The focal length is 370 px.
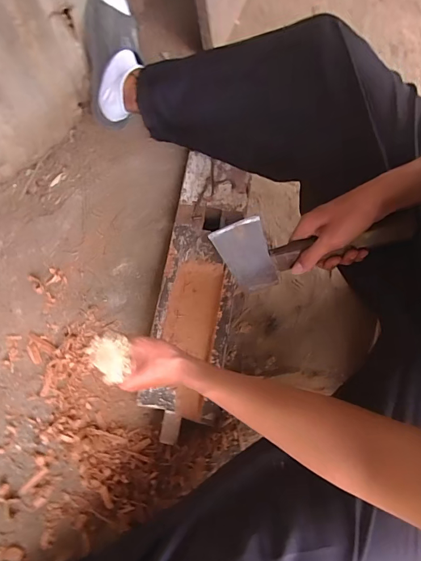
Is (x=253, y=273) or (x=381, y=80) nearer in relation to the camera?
(x=253, y=273)

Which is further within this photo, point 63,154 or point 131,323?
point 63,154

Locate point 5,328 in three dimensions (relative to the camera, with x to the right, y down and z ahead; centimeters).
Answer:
(-40.7, 10.1, 69.2)

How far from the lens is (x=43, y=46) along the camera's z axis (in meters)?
0.779

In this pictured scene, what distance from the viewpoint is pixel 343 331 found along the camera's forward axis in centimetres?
70.3

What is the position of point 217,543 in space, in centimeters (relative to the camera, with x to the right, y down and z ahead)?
(0.6, 29.4, 37.3)

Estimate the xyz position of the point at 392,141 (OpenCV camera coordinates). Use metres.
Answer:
(0.257, -0.190, 0.574)

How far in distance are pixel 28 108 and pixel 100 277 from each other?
0.390 m

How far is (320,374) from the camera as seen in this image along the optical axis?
26.58 inches

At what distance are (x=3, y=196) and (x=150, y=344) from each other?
59.6 centimetres

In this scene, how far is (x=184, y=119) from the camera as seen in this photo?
0.763 meters

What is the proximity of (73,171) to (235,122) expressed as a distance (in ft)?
1.299

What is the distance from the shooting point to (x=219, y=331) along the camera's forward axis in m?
0.653

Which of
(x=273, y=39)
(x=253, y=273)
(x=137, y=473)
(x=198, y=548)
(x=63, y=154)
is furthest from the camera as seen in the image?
(x=63, y=154)

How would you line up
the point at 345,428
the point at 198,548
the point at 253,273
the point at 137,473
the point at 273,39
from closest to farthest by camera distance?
the point at 345,428
the point at 198,548
the point at 253,273
the point at 137,473
the point at 273,39

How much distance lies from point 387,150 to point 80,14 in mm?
694

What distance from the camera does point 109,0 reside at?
86.0 cm

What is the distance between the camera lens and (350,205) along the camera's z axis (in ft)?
1.454

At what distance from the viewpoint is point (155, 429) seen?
62.7 cm

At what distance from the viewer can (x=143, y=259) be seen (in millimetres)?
776

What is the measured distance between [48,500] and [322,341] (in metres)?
0.564

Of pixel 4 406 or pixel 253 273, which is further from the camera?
pixel 4 406

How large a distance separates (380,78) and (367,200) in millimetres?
253
